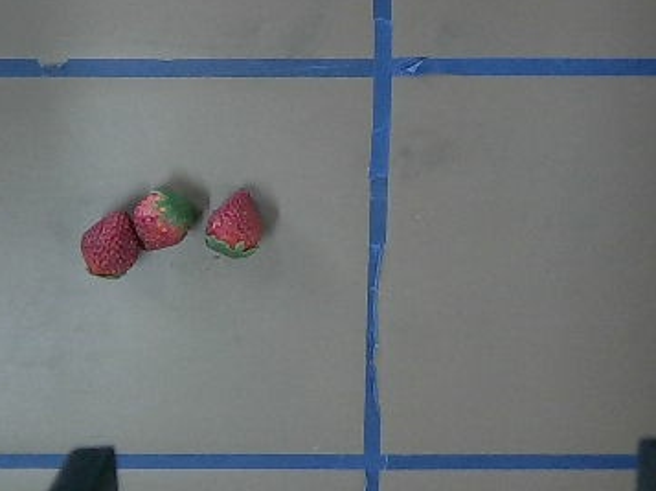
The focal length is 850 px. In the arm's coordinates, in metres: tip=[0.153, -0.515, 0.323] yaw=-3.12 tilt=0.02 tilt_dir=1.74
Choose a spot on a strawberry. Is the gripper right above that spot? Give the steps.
Strawberry: pixel (234, 227)
Spot straight below the gripper: (333, 185)
Offset right in the image ≈ -0.054 m
Offset up in the image ≈ -0.017 m
Image right, in the arm's axes = (cos(yaw), sin(yaw)) = (cos(-3.12), sin(-3.12)) = (-1.000, -0.022)
Image up, in the arm's axes = (-sin(yaw), cos(yaw)) = (0.022, -1.000)
Move = offset right × image right + offset up × image up = -0.054 × (-1.000, -0.022) + (-0.017) × (0.022, -1.000) = (0.054, 0.018) m
Goal = tip + move = (0.153, -0.515) + (0.054, 0.018) = (0.207, -0.497) m
Length of the move = √(0.054² + 0.018²) = 0.057 m
Lined up (within 0.02 m)? 0.057 ≥ 0.02, so no
